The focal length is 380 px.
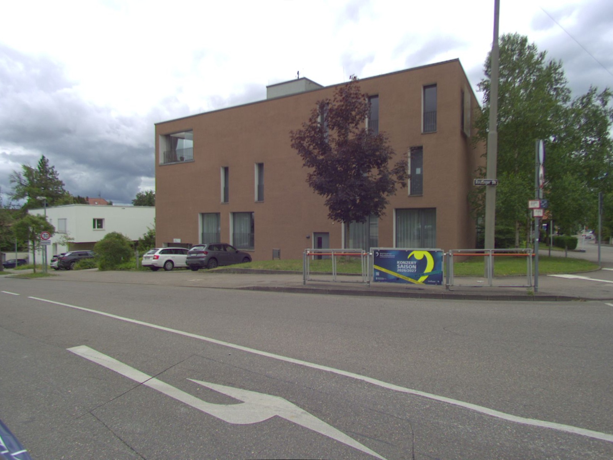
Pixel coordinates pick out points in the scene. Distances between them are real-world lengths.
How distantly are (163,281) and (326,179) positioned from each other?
28.3ft

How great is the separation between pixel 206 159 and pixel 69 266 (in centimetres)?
1715

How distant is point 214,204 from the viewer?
27742 millimetres

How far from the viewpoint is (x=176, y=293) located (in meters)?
12.4

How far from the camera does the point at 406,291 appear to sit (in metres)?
10.1

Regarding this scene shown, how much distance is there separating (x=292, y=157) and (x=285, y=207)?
3112 millimetres

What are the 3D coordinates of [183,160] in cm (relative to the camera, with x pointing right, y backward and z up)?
(-994, -3033, 547)

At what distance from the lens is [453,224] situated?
64.4ft

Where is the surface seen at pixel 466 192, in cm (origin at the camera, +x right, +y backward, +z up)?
(909, -2217, 208)

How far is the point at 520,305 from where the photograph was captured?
8.55 m

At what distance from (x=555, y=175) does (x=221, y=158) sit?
20.9 meters

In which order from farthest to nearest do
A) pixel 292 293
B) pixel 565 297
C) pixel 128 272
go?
pixel 128 272, pixel 292 293, pixel 565 297

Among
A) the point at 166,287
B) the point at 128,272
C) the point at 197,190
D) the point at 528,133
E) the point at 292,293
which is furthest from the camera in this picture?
the point at 197,190

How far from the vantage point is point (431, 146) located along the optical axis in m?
20.1

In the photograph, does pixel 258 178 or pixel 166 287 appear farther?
pixel 258 178

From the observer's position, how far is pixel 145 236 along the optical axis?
53168 millimetres

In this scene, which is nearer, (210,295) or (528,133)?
(210,295)

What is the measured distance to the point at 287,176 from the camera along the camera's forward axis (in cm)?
2454

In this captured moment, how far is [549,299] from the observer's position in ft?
29.9

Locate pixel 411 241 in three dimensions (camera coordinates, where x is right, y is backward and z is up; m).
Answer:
(5.76, -21.34, -0.61)

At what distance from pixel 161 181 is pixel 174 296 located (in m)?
21.7

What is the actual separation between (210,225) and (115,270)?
7.93m

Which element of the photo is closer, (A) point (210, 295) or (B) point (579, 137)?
(A) point (210, 295)
